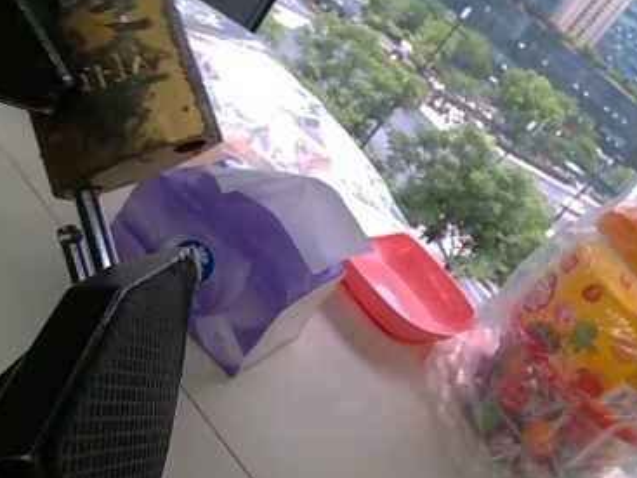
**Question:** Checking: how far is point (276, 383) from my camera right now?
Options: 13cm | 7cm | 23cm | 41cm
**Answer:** 41cm

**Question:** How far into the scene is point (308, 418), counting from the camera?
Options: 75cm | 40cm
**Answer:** 40cm

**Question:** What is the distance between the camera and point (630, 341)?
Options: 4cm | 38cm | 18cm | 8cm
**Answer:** 38cm

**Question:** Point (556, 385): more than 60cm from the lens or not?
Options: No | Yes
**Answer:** No

